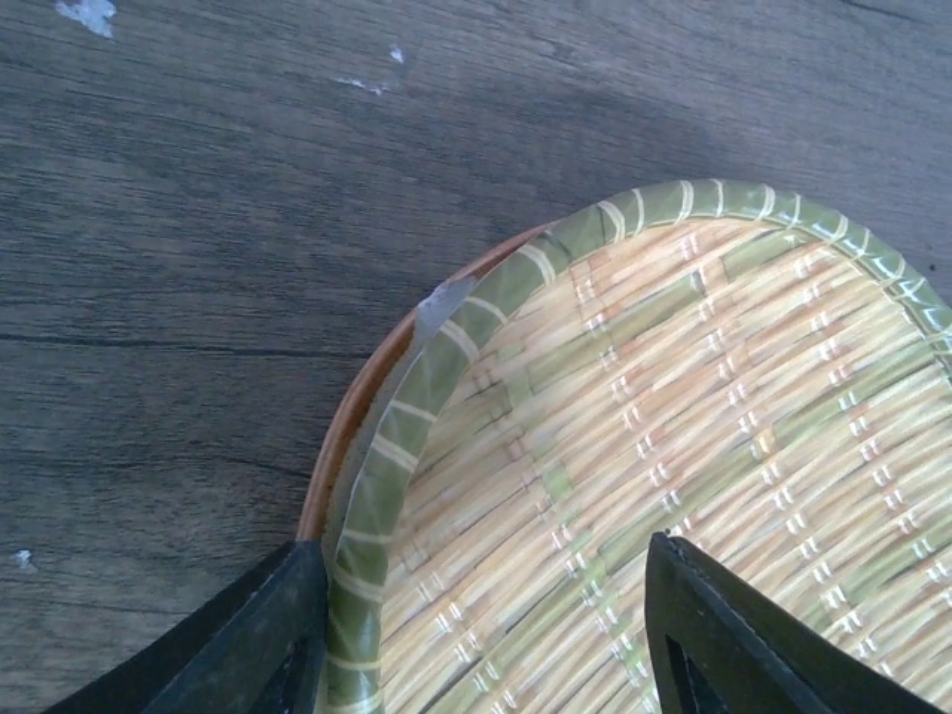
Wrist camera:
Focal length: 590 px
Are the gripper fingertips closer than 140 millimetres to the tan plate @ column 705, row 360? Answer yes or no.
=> yes
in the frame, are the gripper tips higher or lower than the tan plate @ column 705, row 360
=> lower
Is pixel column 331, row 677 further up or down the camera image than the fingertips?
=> down
